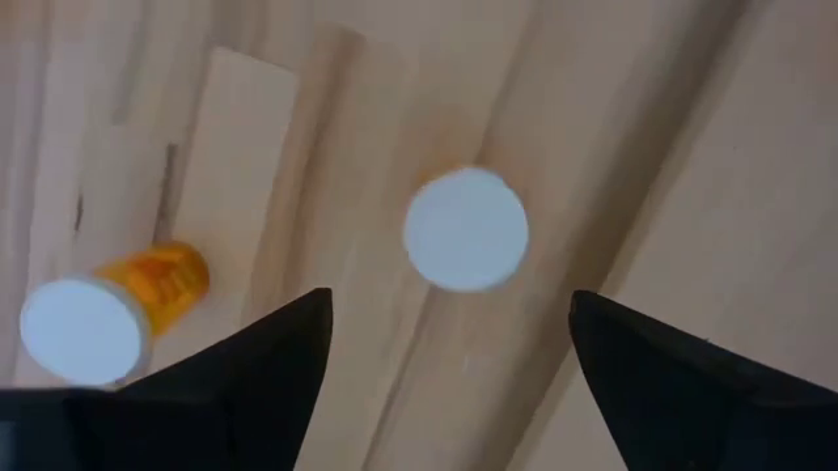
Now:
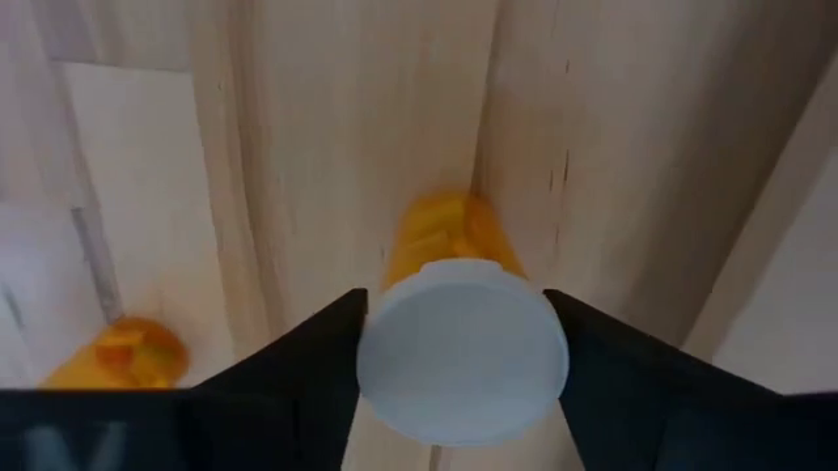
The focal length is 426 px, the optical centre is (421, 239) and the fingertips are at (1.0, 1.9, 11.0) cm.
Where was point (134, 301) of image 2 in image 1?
[183, 231]
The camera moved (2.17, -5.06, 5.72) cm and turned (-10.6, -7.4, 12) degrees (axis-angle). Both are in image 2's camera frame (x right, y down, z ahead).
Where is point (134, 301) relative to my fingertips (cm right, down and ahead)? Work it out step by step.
Same point in image 1: (183, 231)
Lens distortion: small
Corrected for the turn = (183, 231) rotated by (10.6, 7.4, -12) degrees = (244, 197)
Disparity in x = 244 - 134 = 110 px
Pixels from centre = 244 - 421 = -177 px
Depth = (focal length * move right - pixels from centre * move ahead) / disparity = (426 * 2.17 - (-177) * 5.72) / 110 = (924.42 - (-1012.44)) / 110 = 1936.86 / 110 = 17.6 cm
Right of the camera ≈ -12.1 cm
Down from the camera ≈ 2.6 cm
Offset = (right, down, depth) - fingertips = (-12.1, 2.6, 17.6) - (1.0, 1.9, 11.0) = (-13.1, 0.7, 6.6) cm
Between the fingers? no
